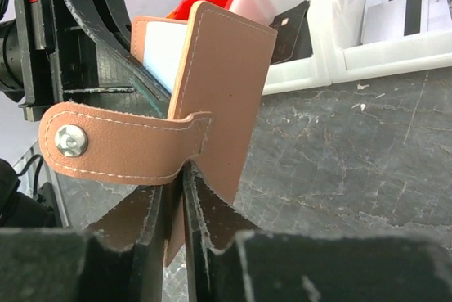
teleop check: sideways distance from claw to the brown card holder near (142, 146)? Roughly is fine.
Left: 1 cm
